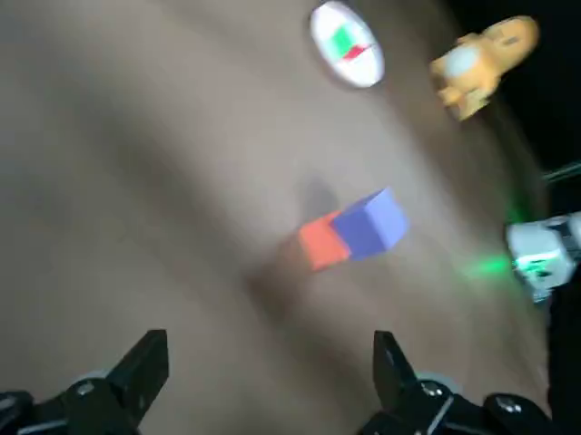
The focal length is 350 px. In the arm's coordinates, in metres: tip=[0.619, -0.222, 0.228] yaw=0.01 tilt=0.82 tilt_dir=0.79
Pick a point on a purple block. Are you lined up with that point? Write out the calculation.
Purple block: pixel (372, 224)
Spot straight below the gripper: (137, 355)
Gap right in the picture ≈ 0.207 m
Gap up in the picture ≈ 0.147 m
Picture right, in the arm's axes = (cos(yaw), sin(yaw)) = (cos(0.01), sin(0.01)) = (1.000, 0.010)
Picture up, in the arm's axes = (-sin(yaw), cos(yaw)) = (-0.010, 1.000)
Move = gap right × picture right + gap up × picture up = 0.207 × (1.000, 0.010) + 0.147 × (-0.010, 1.000) = (0.206, 0.149) m
Target = tip + move = (0.619, -0.222) + (0.206, 0.149) = (0.825, -0.073) m
Length of the move = √(0.206² + 0.149²) = 0.254 m
Lined up (within 0.02 m)? 0.254 ≥ 0.02, so no
